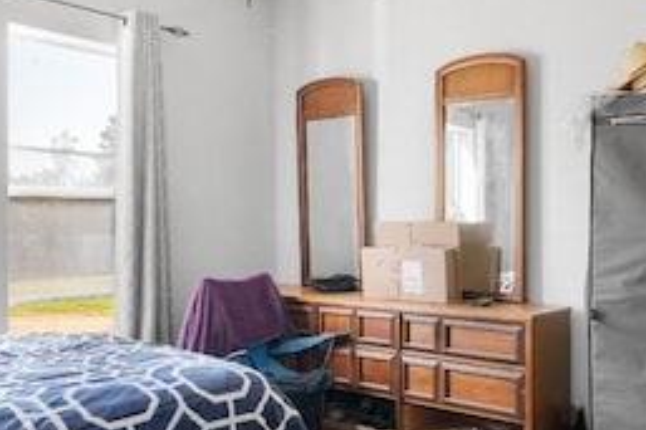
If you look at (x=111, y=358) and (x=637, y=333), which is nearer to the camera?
(x=111, y=358)

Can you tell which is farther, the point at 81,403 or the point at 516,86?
the point at 516,86

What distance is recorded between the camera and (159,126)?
3.84 metres

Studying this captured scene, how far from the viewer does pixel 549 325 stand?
332 centimetres

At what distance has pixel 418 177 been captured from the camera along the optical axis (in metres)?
4.05

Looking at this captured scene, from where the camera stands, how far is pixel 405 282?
3749mm

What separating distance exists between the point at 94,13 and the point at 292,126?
1434mm

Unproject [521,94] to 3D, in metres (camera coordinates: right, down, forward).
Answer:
(1.00, -0.61, 3.61)

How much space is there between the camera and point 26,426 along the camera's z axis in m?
1.69

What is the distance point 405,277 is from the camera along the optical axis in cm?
375

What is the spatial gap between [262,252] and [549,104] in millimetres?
2043

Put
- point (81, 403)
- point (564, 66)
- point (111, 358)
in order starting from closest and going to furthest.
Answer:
point (81, 403) < point (111, 358) < point (564, 66)

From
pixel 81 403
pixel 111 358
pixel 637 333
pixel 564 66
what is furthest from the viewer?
pixel 564 66

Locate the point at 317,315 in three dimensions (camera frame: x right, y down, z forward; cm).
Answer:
(-3, 56, 395)

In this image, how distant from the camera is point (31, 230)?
3.66 m

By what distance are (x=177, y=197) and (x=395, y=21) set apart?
1.63m

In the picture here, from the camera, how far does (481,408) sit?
3343mm

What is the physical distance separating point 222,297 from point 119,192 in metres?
0.81

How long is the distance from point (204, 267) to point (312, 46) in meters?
1.55

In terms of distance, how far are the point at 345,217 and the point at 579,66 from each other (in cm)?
158

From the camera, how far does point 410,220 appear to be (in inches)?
159

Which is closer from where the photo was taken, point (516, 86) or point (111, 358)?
point (111, 358)

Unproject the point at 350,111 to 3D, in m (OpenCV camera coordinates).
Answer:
(0.16, -0.62, 4.27)
